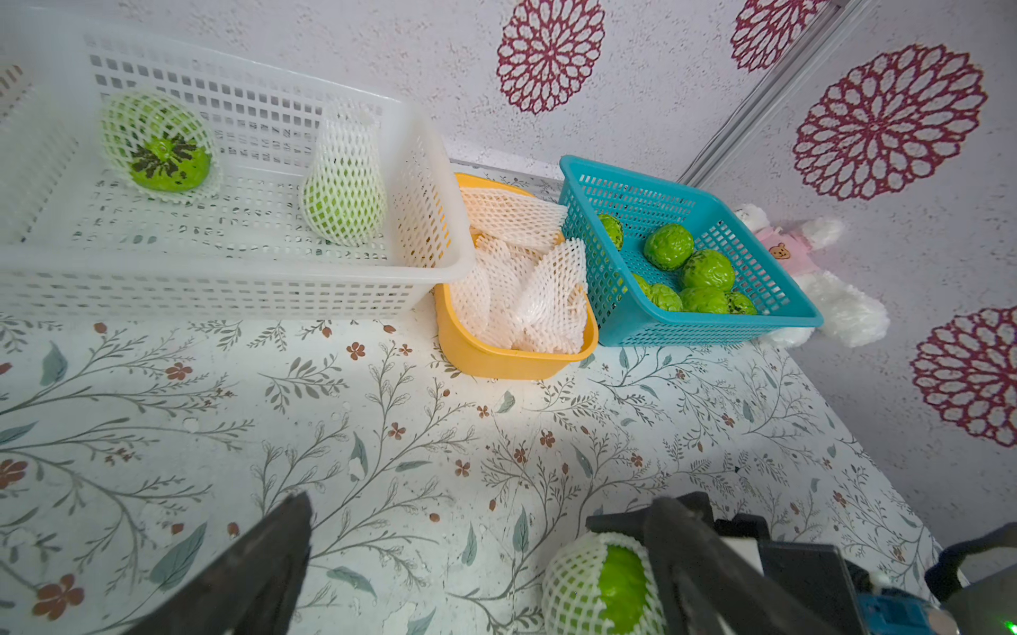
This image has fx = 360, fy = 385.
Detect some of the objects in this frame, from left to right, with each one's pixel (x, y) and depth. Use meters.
- white plastic basket: [76, 238]; 0.286 m
- yellow plastic basket: [469, 354]; 0.314 m
- teal plastic basket: [613, 209]; 0.558 m
- pink white plush toy: [853, 318]; 0.509 m

